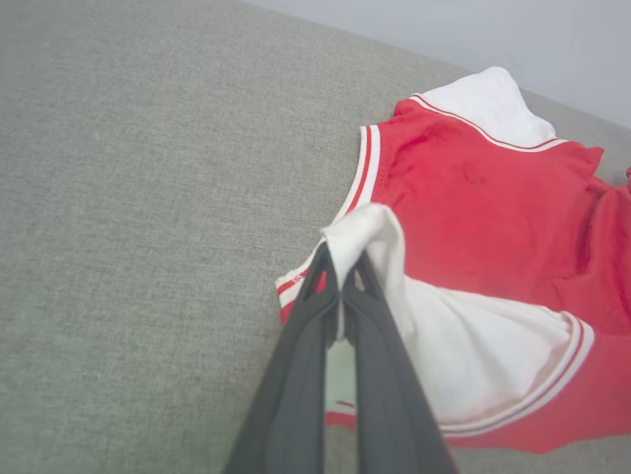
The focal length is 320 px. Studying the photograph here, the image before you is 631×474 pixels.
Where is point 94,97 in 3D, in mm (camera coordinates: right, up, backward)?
(-152, 96, -231)

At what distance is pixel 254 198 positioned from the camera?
20.8cm

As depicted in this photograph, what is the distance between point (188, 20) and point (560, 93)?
65.1 centimetres

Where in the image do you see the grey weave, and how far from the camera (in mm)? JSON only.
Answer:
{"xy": [98, 198], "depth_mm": 192}

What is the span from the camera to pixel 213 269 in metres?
0.18

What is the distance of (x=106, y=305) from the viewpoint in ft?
0.54

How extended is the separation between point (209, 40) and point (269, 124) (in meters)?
0.12

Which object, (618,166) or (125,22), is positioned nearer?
(125,22)

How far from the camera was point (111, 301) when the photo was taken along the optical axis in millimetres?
167

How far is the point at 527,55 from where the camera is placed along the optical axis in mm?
515

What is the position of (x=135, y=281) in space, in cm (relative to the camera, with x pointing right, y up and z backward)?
(-9.0, -2.2, -17.3)

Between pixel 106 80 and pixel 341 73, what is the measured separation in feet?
0.63

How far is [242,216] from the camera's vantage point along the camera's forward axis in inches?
7.90

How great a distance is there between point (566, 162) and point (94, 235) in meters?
0.36

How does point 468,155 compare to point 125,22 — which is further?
point 125,22

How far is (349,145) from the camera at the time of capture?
25.0cm

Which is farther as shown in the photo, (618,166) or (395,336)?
(618,166)

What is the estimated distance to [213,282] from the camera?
0.18 m
